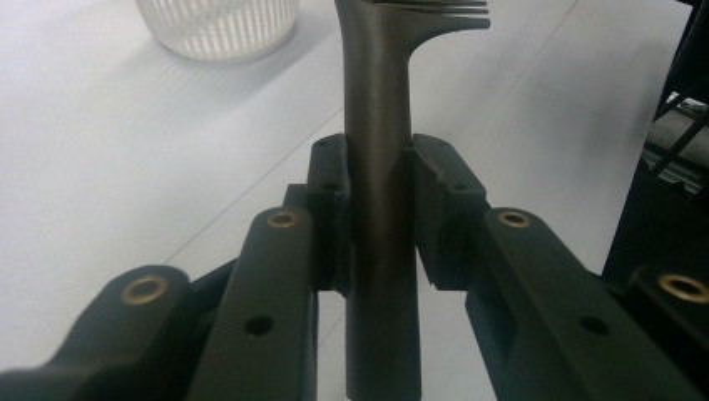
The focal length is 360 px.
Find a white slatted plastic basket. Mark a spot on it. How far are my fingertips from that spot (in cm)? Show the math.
Where the fingertips would meet: at (370, 184), depth ≈ 10.8 cm
White slatted plastic basket: at (209, 29), depth ≈ 26.0 cm
Forward = object depth − fingertip depth = 26.0 − 10.8 = 15.2 cm
Right of the fingertips ≈ -10.9 cm
Down from the fingertips ≈ -11.9 cm
Distance = √(forward² + right² + down²) = √(15.2² + (-10.9)² + (-11.9)²) = 22.2 cm
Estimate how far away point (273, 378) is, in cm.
4.7
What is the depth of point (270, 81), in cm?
28.0
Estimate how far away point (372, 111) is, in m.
0.095
